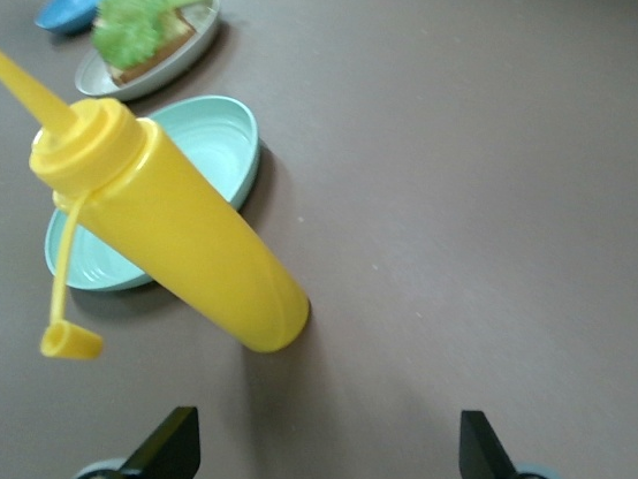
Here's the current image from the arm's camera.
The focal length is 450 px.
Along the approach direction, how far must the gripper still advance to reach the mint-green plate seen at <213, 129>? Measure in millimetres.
256 mm in the pointing direction.

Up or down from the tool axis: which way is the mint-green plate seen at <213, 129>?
The gripper should go up.

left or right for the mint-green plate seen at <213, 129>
Easy: left.

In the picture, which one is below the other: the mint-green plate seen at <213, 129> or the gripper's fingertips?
In the picture, the gripper's fingertips are below the mint-green plate seen at <213, 129>.

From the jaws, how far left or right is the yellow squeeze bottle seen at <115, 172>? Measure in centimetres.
My estimate is 7.4 cm to the left.

